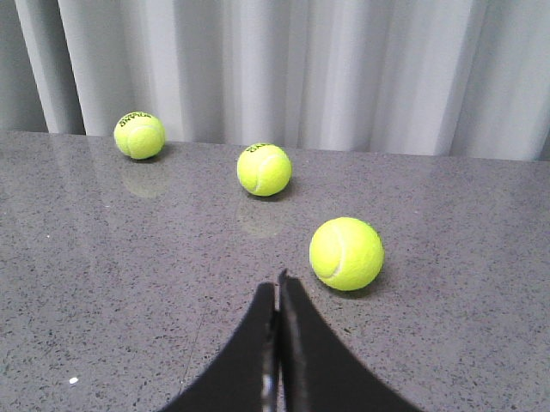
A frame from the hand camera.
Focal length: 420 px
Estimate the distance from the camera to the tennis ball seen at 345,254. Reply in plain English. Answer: That's 36.5 cm.
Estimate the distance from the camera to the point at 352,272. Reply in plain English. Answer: That's 36.6 cm.
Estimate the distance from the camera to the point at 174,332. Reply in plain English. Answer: That's 35.0 cm.
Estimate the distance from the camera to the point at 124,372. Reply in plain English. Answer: That's 31.7 cm.
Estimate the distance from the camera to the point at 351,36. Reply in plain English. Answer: That's 58.6 cm.
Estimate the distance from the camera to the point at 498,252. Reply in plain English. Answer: That's 45.4 cm.
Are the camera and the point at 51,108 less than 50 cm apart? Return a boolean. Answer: false
